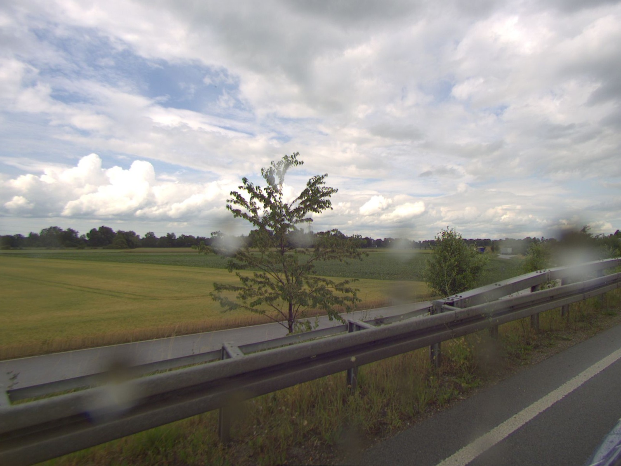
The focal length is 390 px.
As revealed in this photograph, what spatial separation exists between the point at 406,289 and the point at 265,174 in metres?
30.6

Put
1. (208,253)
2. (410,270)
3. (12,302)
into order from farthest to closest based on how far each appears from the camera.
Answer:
(410,270) > (12,302) > (208,253)

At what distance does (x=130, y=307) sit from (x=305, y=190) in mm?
21092

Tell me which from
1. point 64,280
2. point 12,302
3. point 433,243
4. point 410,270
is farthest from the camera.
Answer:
point 410,270

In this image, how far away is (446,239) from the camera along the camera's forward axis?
20384 mm

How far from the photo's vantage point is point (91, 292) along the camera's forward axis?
37.8m

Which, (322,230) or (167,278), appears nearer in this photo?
(322,230)

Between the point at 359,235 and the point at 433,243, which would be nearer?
the point at 359,235

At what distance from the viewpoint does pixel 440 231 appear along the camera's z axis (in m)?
21.1

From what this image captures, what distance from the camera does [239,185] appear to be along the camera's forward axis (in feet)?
41.8

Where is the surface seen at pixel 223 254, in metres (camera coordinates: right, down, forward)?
(-2.84, 0.66, 12.78)

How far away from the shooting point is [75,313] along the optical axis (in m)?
25.9

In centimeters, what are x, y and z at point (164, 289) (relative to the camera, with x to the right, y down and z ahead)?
(-1497, 557, 4023)

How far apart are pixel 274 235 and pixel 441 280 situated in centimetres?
1038

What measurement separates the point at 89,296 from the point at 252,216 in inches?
1092

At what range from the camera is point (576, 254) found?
32779 millimetres

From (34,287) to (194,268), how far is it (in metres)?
30.0

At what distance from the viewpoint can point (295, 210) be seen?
1313 cm

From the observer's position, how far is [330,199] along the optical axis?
1198 centimetres

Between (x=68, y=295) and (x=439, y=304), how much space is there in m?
33.6

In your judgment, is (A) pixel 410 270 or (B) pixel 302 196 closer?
(B) pixel 302 196

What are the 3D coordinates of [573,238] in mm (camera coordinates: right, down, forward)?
(23003, 474, 33018)

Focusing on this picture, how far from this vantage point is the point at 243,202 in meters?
13.5
